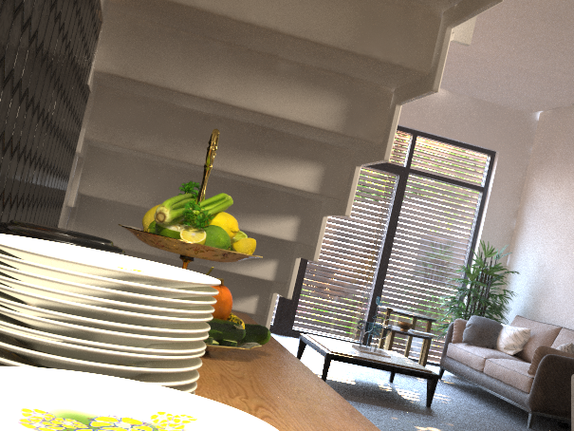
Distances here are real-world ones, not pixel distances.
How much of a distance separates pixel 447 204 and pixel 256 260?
26.1 ft

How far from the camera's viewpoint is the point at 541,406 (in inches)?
291

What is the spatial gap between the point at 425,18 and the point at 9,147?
1.37 m

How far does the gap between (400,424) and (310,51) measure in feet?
14.7

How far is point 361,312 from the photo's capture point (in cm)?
1074

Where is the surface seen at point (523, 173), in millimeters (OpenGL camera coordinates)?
(3103, 554, -10962)

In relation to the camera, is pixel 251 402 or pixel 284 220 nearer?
pixel 251 402

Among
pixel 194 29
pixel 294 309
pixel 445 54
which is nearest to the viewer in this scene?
pixel 445 54

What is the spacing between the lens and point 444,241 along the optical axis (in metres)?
10.9

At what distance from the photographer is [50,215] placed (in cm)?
210

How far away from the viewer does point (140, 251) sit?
10.6 feet

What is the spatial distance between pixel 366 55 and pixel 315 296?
28.1ft

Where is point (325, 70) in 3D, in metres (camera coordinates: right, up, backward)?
(0.11, 0.42, -2.46)

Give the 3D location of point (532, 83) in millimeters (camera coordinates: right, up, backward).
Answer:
(2678, 1442, -9099)

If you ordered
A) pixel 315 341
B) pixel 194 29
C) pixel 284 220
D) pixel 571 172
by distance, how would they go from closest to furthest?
1. pixel 194 29
2. pixel 284 220
3. pixel 315 341
4. pixel 571 172

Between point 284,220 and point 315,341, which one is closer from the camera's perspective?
point 284,220

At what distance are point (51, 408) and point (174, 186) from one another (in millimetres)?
2460

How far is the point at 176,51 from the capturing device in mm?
2381

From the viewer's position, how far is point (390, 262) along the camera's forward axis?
10.8 meters

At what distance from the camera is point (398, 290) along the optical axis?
10838 millimetres

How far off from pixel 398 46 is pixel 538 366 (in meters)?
5.90

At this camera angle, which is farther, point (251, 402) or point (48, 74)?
point (48, 74)

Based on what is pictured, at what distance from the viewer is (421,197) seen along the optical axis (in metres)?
10.9
